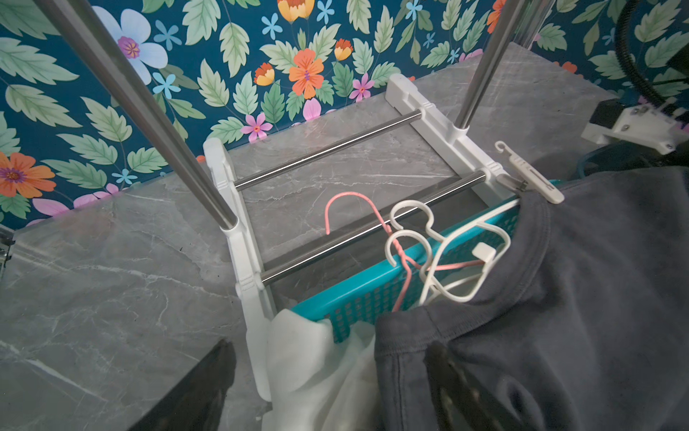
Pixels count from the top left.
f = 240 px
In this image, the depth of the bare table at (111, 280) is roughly 13.6 inches.
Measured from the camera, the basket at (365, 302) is 9.3 inches away.
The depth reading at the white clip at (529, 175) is 9.2 inches.
